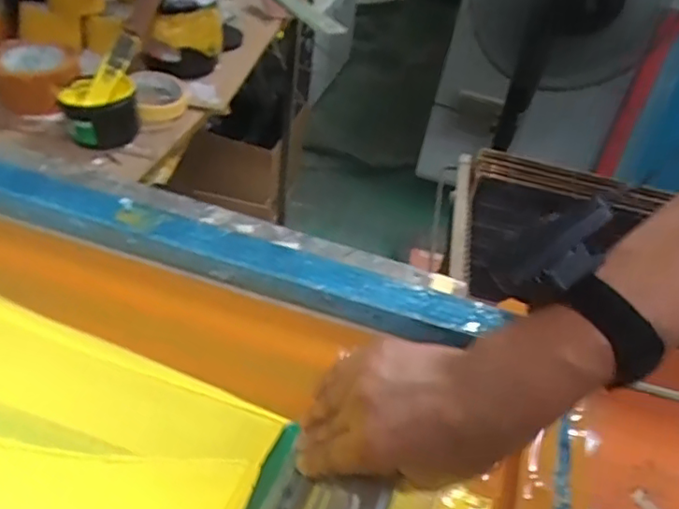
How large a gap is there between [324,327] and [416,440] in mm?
226

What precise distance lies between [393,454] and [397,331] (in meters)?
0.218

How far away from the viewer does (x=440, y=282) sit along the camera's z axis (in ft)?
1.969

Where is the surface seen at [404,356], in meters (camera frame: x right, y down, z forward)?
(0.037, 0.058, 0.338)

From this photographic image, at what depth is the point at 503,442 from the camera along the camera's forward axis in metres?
0.312

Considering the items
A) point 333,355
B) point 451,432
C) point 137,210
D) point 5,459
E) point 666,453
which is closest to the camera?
point 451,432

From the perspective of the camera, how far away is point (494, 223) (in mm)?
987

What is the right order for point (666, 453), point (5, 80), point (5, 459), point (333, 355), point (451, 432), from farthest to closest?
point (666, 453), point (5, 80), point (333, 355), point (5, 459), point (451, 432)

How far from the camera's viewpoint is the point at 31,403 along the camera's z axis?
438 mm

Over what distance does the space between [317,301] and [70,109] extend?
40.9cm

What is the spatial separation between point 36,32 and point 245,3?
1.353 ft

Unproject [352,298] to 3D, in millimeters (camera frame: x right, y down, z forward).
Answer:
(11, 38, 519)

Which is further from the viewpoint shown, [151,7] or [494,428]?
[151,7]

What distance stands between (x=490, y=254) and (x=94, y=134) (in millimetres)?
664

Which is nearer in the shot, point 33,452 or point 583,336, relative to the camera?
point 583,336

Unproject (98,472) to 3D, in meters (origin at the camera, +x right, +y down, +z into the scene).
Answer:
(-0.164, 0.149, 0.407)

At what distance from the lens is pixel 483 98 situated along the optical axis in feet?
6.174

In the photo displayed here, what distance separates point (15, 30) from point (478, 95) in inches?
54.65

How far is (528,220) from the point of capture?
3.178 ft

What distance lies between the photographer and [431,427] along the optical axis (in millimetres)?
307

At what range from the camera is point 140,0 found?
80.1 centimetres

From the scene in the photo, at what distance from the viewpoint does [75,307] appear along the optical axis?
1.664ft
